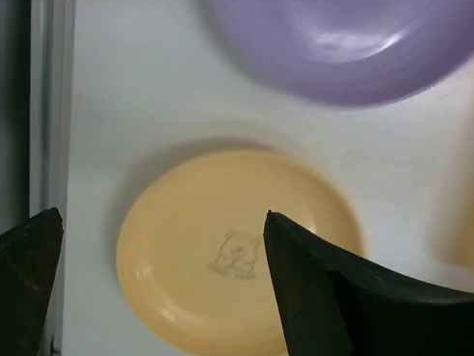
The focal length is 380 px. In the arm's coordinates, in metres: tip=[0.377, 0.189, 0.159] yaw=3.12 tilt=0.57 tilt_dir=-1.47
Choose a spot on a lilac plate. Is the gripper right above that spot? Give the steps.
Lilac plate: at (348, 22)
Spot straight below the gripper: (186, 138)
Offset right in the picture ≈ 0.109 m
Offset up in the picture ≈ 0.082 m
Picture right, in the arm's axes = (cos(yaw), sin(yaw)) = (cos(3.12), sin(3.12)) = (-1.000, 0.022)
Picture up, in the arm's axes = (-sin(yaw), cos(yaw)) = (-0.022, -1.000)
Move = offset right × picture right + offset up × picture up = 0.109 × (-1.000, 0.022) + 0.082 × (-0.022, -1.000) = (-0.111, -0.080) m
Target = tip + move = (0.377, 0.189) + (-0.111, -0.080) = (0.266, 0.109) m
Distance to move = √((-0.111)² + (-0.080)²) = 0.137 m
Lined up (within 0.02 m)? 0.137 ≥ 0.02, so no
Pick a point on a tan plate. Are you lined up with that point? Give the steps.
Tan plate: at (194, 277)
Spot straight below the gripper: (186, 138)
Offset right in the picture ≈ 0.006 m
Offset up in the picture ≈ -0.127 m
Picture right, in the arm's axes = (cos(yaw), sin(yaw)) = (cos(3.12), sin(3.12)) = (-1.000, 0.022)
Picture up, in the arm's axes = (-sin(yaw), cos(yaw)) = (-0.022, -1.000)
Move = offset right × picture right + offset up × picture up = 0.006 × (-1.000, 0.022) + (-0.127) × (-0.022, -1.000) = (-0.003, 0.127) m
Target = tip + move = (0.377, 0.189) + (-0.003, 0.127) = (0.374, 0.316) m
Distance to move = √((-0.003)² + 0.127²) = 0.127 m
Lined up (within 0.02 m)? 0.127 ≥ 0.02, so no
